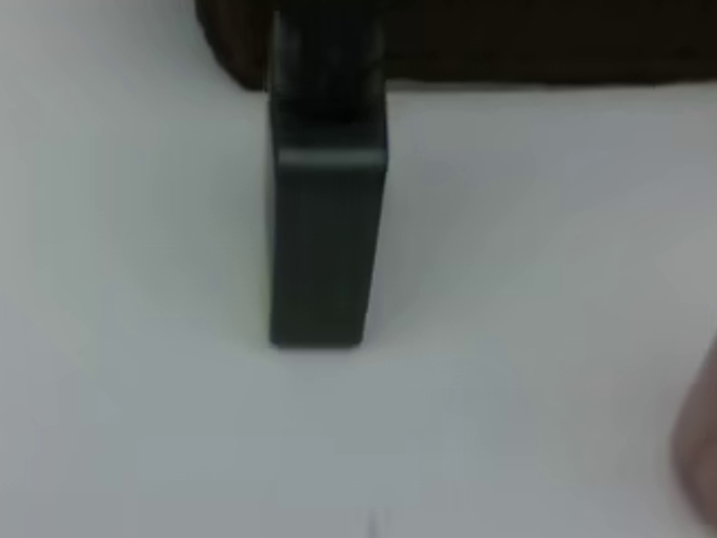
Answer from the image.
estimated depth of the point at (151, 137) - 51.8 centimetres
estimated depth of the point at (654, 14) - 51.4 centimetres
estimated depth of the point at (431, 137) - 53.2 centimetres
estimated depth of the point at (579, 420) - 45.9 centimetres
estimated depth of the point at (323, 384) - 45.7 centimetres
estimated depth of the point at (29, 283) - 47.0 centimetres
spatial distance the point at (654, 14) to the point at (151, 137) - 19.6 centimetres
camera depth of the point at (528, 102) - 54.9 centimetres
